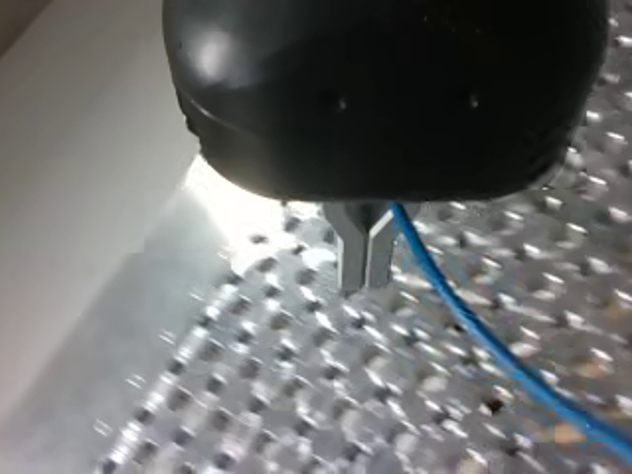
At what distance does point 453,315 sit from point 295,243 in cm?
7.2

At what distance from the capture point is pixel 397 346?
0.193 meters

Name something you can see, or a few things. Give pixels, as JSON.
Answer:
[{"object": "blue cable", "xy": [490, 342]}]

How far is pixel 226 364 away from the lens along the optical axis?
214 millimetres

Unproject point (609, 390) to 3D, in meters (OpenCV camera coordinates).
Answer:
(0.080, 0.042, 0.162)

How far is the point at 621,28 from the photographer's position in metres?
0.236

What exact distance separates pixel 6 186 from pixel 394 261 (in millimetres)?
249

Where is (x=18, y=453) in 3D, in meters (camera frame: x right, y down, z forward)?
(-0.113, 0.082, 0.227)

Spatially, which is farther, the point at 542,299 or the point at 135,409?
the point at 135,409

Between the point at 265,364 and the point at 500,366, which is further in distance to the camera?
the point at 265,364

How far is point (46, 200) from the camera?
12.74 inches

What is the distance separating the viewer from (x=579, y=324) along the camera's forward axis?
0.577ft

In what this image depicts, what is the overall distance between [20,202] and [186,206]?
11.9 cm

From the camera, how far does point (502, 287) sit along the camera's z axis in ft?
0.630

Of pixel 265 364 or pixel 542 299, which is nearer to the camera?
pixel 542 299

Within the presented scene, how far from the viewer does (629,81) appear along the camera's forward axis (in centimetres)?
22.0

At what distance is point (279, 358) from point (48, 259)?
0.148 metres

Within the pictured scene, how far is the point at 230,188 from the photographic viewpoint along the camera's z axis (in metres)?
0.269
